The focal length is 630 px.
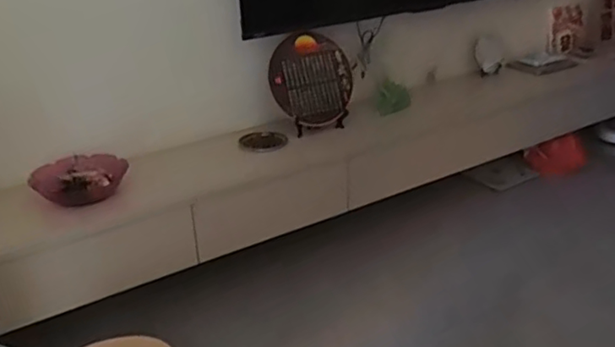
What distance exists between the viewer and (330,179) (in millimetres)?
1907

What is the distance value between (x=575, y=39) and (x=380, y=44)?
2.599 ft

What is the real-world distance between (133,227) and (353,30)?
960 mm

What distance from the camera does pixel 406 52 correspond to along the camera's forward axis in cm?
213.5

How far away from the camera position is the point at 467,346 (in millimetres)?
1644

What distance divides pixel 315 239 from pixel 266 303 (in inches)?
11.55

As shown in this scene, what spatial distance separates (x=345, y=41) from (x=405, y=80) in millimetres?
264

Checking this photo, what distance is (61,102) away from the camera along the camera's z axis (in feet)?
5.34

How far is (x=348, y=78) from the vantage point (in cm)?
191.0

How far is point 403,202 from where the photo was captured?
224.9cm

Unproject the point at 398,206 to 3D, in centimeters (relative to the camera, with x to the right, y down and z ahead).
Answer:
(32.5, 11.9, 224.1)

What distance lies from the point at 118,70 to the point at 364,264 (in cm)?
96.5

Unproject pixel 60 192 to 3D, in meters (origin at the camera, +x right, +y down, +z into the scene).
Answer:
(-0.592, 0.046, 1.501)

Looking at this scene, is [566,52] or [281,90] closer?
[281,90]

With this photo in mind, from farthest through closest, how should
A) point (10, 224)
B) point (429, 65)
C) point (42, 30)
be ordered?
point (429, 65) > point (42, 30) > point (10, 224)

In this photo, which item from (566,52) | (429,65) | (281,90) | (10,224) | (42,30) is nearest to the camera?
(10,224)

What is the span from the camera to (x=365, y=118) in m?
1.96

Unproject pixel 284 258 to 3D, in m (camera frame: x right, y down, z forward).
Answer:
(-0.073, 0.268, 1.975)

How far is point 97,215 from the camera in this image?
1.54 m

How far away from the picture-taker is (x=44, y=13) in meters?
1.57

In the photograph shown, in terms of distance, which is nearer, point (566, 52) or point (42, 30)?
point (42, 30)

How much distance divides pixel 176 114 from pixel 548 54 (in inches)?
54.83

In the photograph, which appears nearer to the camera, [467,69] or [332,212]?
[332,212]
